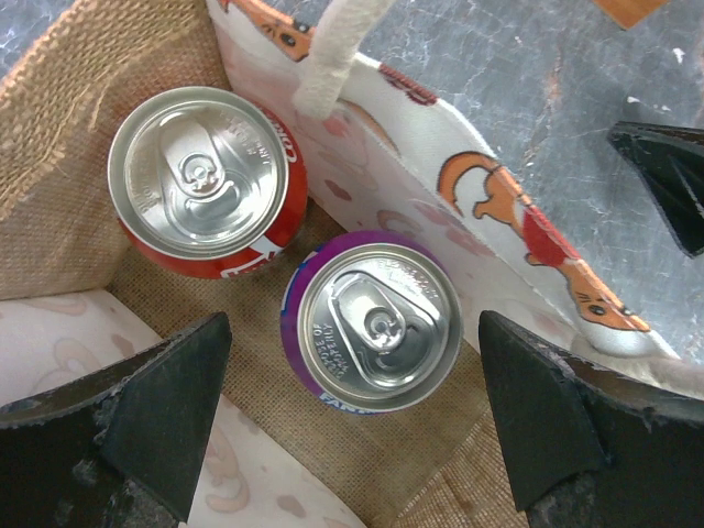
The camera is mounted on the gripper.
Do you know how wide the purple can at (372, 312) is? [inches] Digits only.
2.2
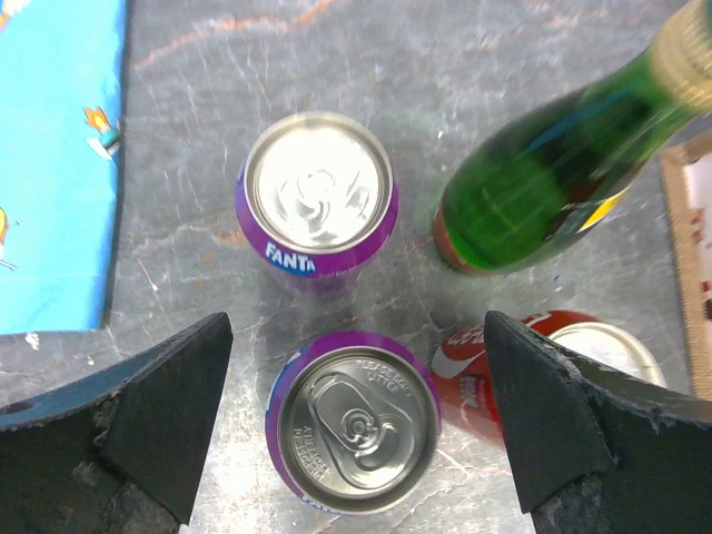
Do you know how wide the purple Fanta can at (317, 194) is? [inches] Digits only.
2.4
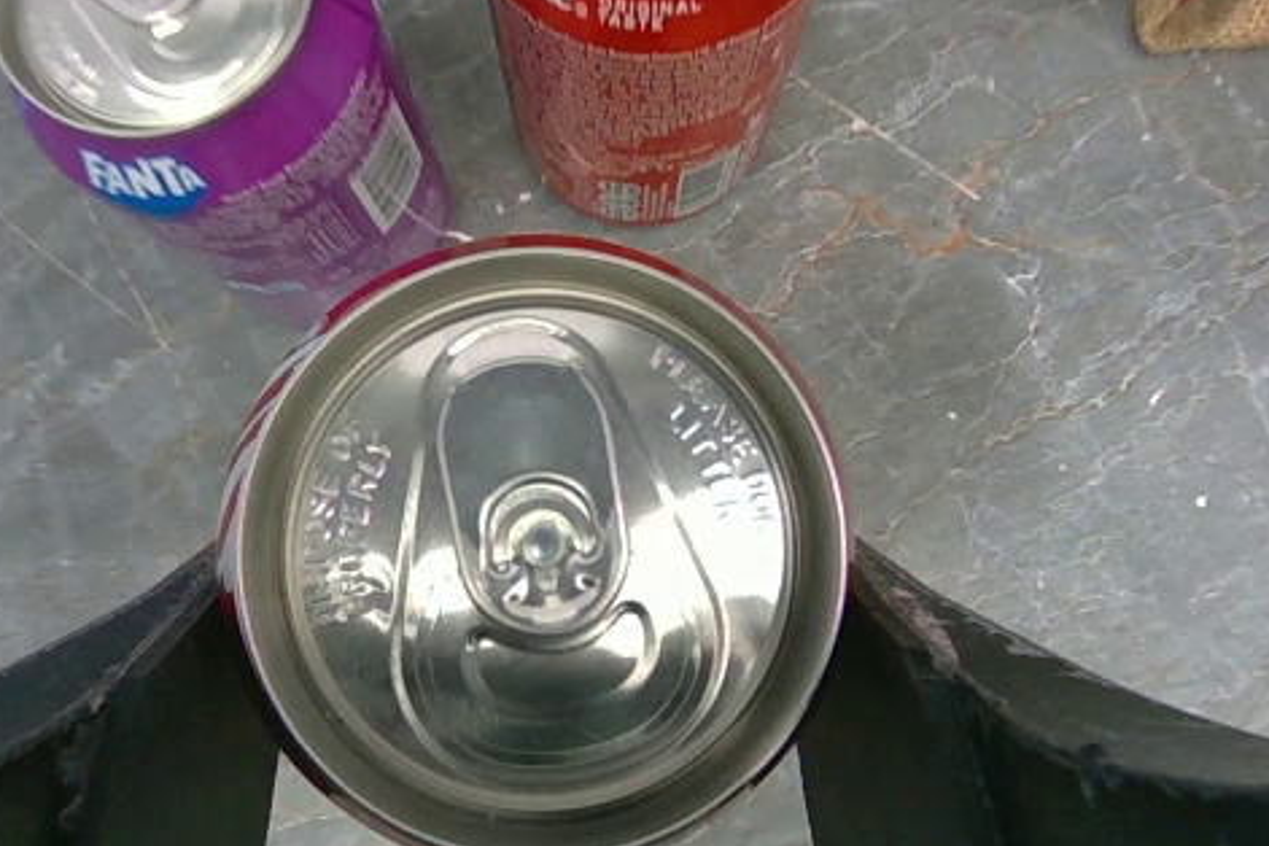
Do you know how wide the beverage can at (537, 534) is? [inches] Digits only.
2.2
